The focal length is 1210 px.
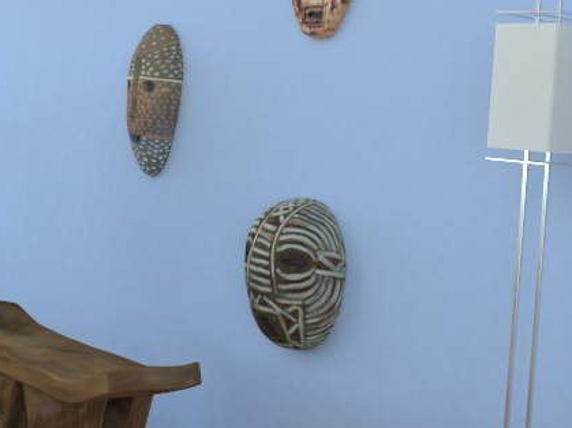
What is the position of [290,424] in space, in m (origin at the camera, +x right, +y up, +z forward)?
(0.01, -0.64, 3.79)

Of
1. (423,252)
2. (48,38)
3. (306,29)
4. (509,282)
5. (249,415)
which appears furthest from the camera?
(48,38)

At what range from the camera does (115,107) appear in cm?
445

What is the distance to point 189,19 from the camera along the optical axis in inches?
163

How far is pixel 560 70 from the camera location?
9.22 ft

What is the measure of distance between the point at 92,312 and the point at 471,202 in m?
1.80

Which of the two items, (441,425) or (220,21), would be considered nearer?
(441,425)

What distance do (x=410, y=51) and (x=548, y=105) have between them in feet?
2.30

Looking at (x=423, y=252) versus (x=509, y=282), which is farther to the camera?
(x=423, y=252)

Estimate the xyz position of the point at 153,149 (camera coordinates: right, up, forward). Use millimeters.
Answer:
(-460, 225, 4192)

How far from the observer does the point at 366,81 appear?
140 inches

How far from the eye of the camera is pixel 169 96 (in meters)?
4.15

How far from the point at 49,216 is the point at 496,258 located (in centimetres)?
213

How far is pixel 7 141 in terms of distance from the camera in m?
4.98

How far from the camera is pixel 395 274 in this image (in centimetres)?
348

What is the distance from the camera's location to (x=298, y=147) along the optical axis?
12.3 feet

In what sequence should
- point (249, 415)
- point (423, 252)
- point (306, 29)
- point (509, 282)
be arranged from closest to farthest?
point (509, 282)
point (423, 252)
point (306, 29)
point (249, 415)

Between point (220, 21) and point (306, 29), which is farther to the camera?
point (220, 21)

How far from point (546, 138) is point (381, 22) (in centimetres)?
85

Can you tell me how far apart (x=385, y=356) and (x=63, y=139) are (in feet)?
5.87

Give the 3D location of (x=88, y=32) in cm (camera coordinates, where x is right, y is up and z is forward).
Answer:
(-76, 70, 457)

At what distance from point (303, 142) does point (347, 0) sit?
0.46 metres

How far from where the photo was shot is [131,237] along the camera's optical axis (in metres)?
4.37
